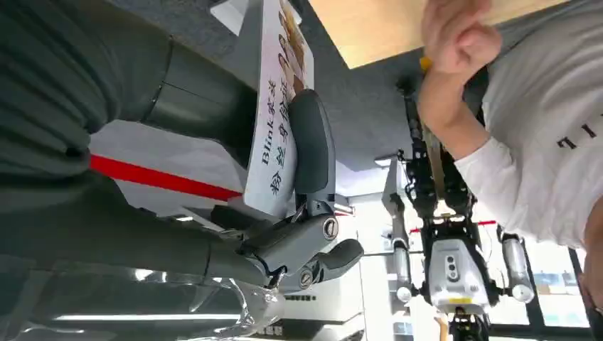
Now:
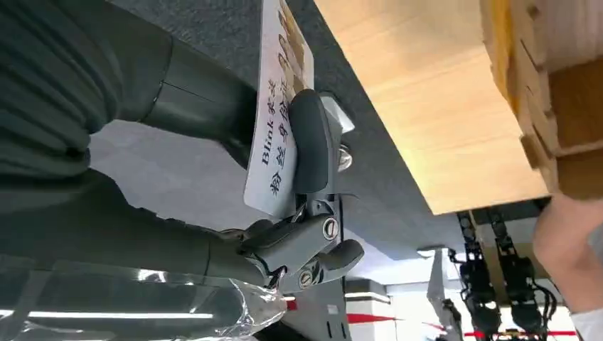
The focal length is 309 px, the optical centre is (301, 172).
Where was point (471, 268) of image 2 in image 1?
[416, 164]
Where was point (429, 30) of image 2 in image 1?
out of view
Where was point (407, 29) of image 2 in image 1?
out of view
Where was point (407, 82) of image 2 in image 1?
out of view
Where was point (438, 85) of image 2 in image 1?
out of view
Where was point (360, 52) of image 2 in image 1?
out of view
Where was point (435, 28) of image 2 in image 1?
out of view
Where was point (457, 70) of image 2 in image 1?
out of view
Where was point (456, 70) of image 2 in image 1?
out of view
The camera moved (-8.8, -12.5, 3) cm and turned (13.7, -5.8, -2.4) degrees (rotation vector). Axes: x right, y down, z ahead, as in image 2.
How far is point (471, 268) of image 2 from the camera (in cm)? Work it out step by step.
In image 1: (416, 164)
Lens distortion: small
Without the rotation = (416, 164) rotated by (-13.7, 5.8, 2.4) degrees = (455, 246)
Shift in y = 246 - 268 = -22 px
Pixels from centre = 246 - 172 = 74 px
Depth = (focal length · move down - pixels from centre · move ahead) / shift = (309 · (-12.5) - 74 · 3) / (-22) = (-3862.5 - 222) / (-22) = -4084.5 / (-22) = 185.7 cm
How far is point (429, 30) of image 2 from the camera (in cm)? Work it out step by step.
In image 1: out of view, so can't triangulate
Depth ≈ 23.5 cm
